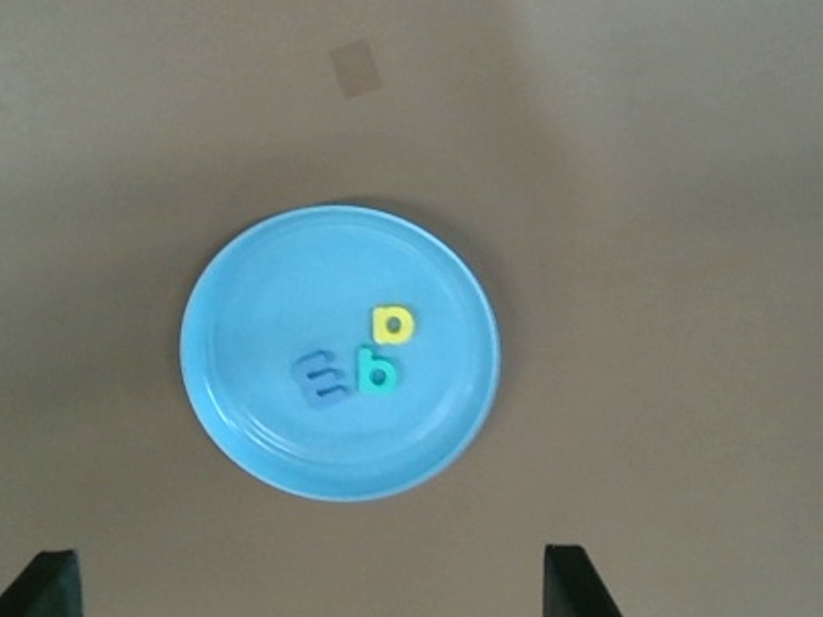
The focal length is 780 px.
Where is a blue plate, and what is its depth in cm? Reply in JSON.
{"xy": [339, 337], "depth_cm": 50.5}
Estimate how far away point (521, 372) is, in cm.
51.2
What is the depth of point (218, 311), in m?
0.496
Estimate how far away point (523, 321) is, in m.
0.503
